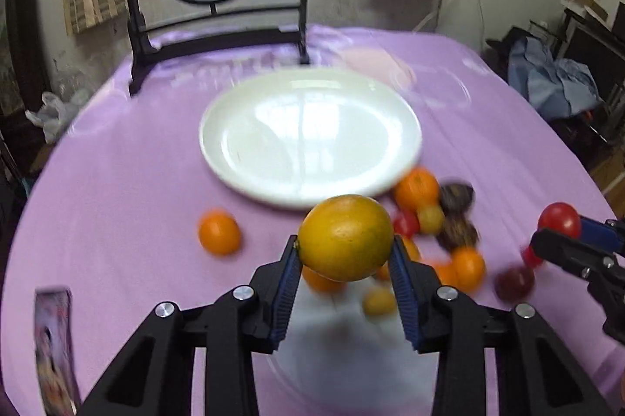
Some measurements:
In 'the orange seen at (218, 231) is ___ the camera than the yellow-green fruit seen at (347, 235)', which phrase, closer to or farther from, would make the sentence right? -> Farther from
If x increases rightward in the image, is the image x of the yellow-green fruit seen at (347, 235) minus the image x of the orange seen at (218, 231) negative or positive? -> Positive
Which half of the frame is the better place to drop a tool that must not touch the red cherry tomato seen at (559, 217), left or right? -> Left
If the image were rotated 90 degrees clockwise, would the red cherry tomato seen at (559, 217) be above or below the yellow-green fruit seen at (347, 235)? -> Below
After a quarter turn to the right, which edge would the orange seen at (218, 231) be closer to, the bottom or top? -> Top
Would the red cherry tomato seen at (559, 217) need a longer hook than the orange seen at (218, 231) to pull it in to the camera? -> No
